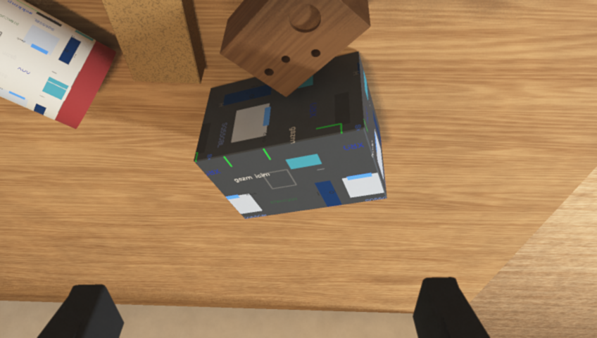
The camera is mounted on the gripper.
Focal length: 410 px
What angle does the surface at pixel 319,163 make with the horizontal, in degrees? Around 0°.
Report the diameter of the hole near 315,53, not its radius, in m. Around 0.006 m.
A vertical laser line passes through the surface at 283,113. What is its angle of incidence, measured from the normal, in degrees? Around 90°.
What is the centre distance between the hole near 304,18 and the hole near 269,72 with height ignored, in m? Around 0.049 m.
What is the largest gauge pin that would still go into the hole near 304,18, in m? Around 0.020 m.
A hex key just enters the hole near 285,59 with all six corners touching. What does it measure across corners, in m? Around 0.006 m.
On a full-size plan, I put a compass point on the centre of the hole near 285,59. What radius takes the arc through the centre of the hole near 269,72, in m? Around 0.016 m.
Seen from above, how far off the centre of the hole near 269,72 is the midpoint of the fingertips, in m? Around 0.074 m.
